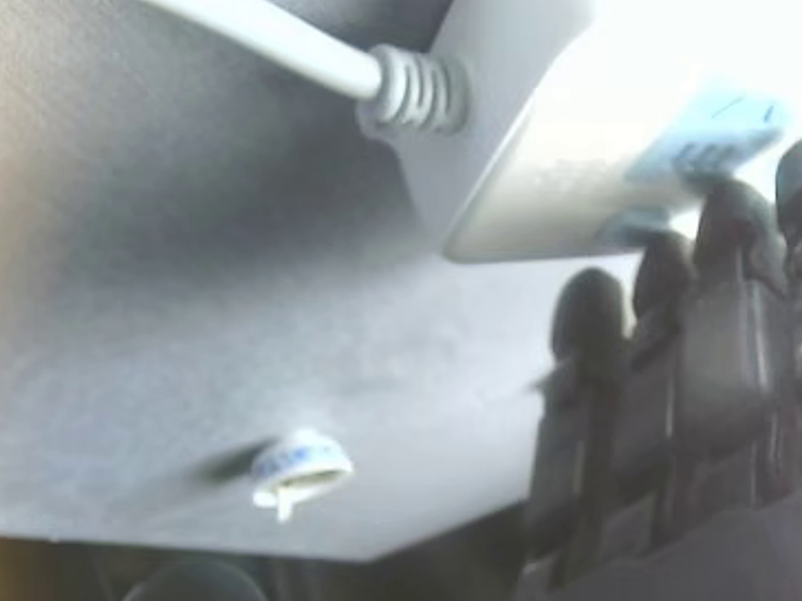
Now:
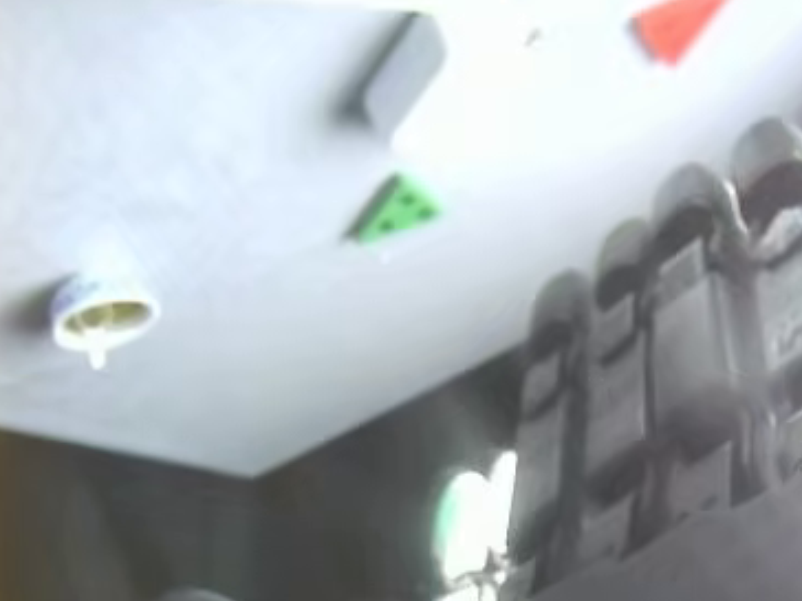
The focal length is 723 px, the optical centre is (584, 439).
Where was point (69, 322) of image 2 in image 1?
[271, 487]
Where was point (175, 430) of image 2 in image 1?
[316, 534]
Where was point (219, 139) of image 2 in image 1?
[453, 331]
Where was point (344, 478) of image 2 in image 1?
[455, 567]
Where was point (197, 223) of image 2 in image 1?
[404, 392]
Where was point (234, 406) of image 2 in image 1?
[375, 513]
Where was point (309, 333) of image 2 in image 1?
[465, 458]
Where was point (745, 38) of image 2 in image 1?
out of view
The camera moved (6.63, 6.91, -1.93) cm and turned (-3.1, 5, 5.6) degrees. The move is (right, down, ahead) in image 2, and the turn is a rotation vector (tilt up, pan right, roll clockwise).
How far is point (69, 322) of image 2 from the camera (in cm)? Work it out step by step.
Same point in image 1: (271, 487)
Lens distortion: small
With the camera's turn undone = (271, 487) rotated by (3.1, -5, -5.6) degrees = (199, 484)
Shift in y = 484 - 322 = 162 px
Pixels from centre = 484 - 439 = 45 px
Depth = (focal length * move down - pixels from centre * move ahead) / shift = (723 * 6.91 - 45 * (-1.93)) / 162 = (4995.93 - (-86.85)) / 162 = 5082.78 / 162 = 31.4 cm
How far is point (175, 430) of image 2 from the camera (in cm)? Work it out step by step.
Same point in image 1: (316, 534)
Lens distortion: small
With the camera's turn undone = (316, 534) rotated by (3.1, -5, -5.6) degrees = (253, 527)
Shift in y = 527 - 430 = 97 px
Pixels from centre = 527 - 439 = 88 px
Depth = (focal length * move down - pixels from centre * move ahead) / shift = (723 * 6.91 - 88 * (-1.93)) / 97 = (4995.93 - (-169.84)) / 97 = 5165.77 / 97 = 53.3 cm
